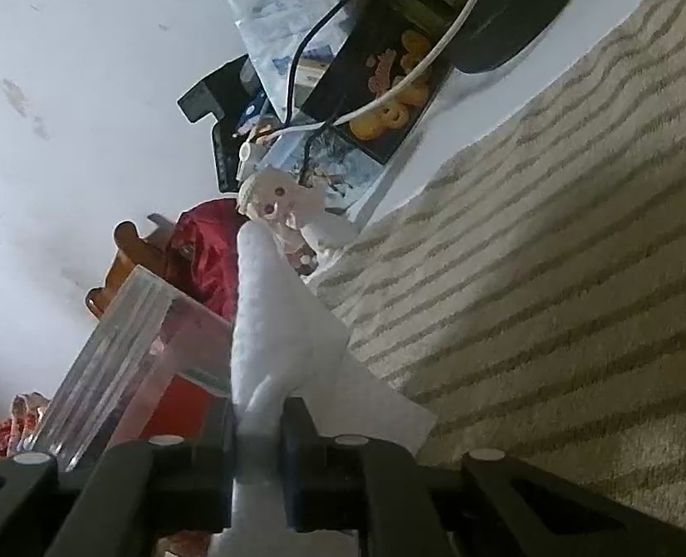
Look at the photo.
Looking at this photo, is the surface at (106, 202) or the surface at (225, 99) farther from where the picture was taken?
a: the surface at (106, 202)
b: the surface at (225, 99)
a
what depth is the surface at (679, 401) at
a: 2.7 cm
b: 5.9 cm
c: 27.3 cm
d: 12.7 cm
d
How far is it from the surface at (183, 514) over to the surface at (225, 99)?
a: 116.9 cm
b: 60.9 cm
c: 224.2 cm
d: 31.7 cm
b
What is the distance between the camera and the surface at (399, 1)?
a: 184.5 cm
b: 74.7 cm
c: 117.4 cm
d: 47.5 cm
d
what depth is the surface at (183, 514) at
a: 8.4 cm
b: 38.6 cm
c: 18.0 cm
a
